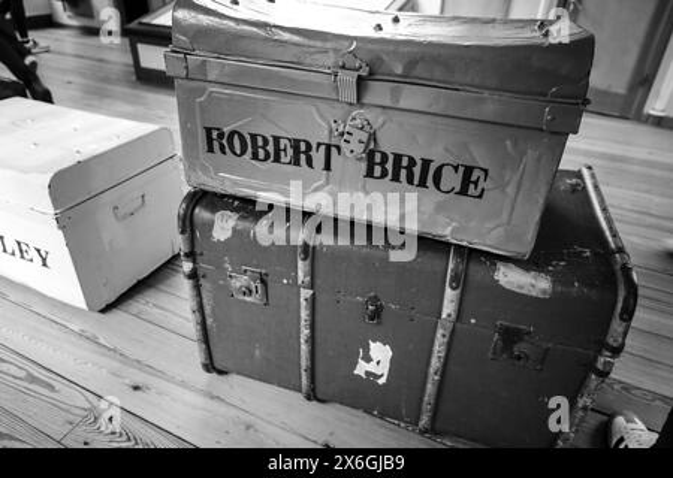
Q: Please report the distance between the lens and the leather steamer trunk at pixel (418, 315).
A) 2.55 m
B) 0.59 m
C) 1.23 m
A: C
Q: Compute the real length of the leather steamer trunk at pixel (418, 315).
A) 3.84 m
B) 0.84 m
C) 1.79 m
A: B
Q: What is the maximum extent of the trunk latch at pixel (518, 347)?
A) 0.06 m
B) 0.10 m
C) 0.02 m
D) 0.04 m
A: B
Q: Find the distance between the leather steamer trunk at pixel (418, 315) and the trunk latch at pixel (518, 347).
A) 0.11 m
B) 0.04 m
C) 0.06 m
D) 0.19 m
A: D
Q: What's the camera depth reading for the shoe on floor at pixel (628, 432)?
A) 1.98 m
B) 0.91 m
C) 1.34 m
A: C
